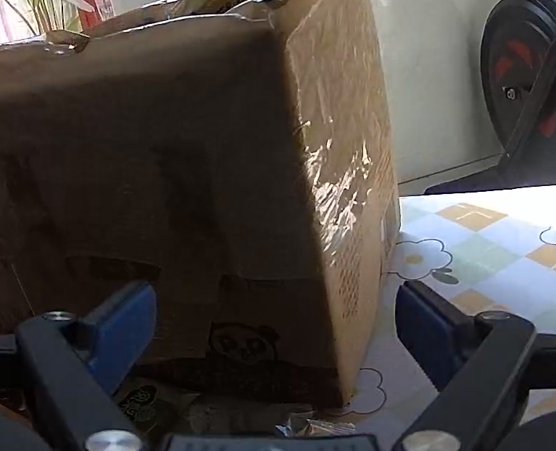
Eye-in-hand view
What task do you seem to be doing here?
I seem to be handling items in or around a cardboard box on a table.
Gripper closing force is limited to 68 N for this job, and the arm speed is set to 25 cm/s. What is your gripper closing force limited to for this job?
My gripper closing force is limited to 68 N.
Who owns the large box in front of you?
I can't tell from the photo
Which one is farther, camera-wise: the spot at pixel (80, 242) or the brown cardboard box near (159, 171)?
The spot at pixel (80, 242).
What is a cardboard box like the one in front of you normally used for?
Storing or shipping things
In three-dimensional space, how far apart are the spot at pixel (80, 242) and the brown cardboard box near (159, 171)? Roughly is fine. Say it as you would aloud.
Eight centimetres.
